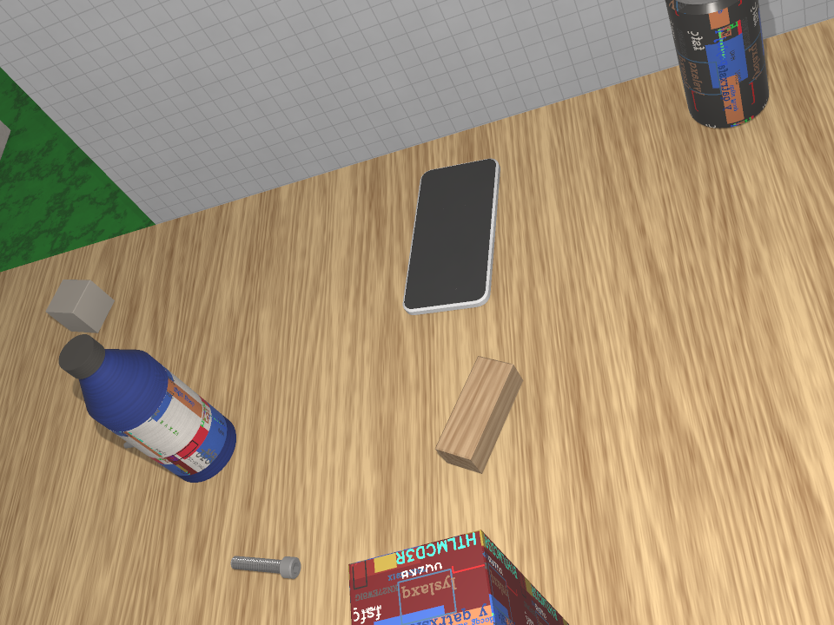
The distance between the lens and the bolt at <268, 565> is 66.9 centimetres.
In terms of distance to the camera, between the bottle at <150, 408> and the cube at <80, 305> the larger belongs to the cube.
The block at <479, 414> sits 65.0 centimetres from the camera.
From the lens, point <480, 456> is about 64.6 centimetres away.
The z-distance from the camera to point <254, 567> is 67.3 centimetres.
